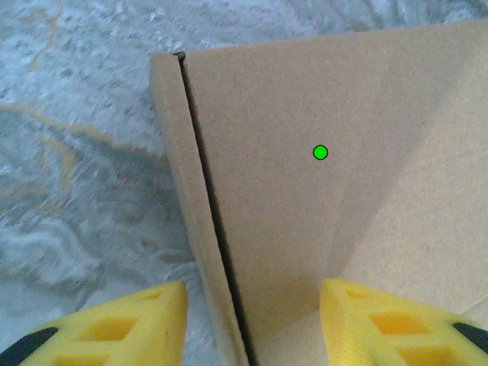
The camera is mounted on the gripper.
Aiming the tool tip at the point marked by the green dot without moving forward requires 0.022 m to the right and 0.038 m up.
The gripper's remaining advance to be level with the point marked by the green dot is 0.025 m.
